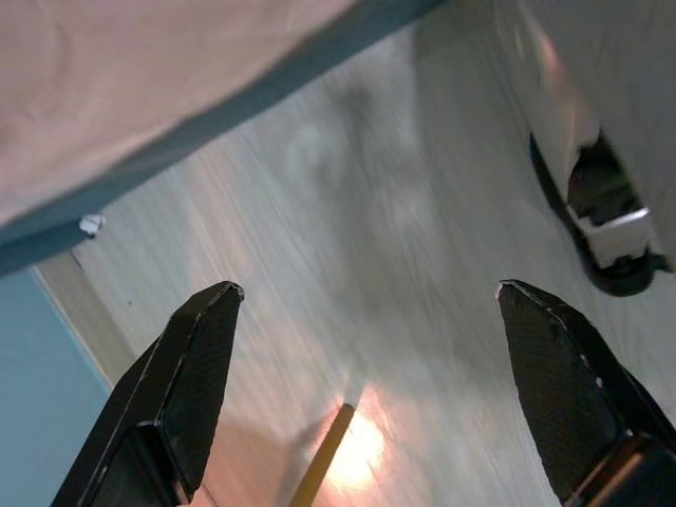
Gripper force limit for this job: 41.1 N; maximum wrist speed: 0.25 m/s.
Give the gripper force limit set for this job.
41.1 N
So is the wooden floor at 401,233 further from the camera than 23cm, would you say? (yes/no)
yes
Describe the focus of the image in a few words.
soft and somewhat blurry
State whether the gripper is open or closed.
open
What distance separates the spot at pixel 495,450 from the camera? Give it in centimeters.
57.0cm
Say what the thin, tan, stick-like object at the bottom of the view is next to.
a bright reflection on the floor
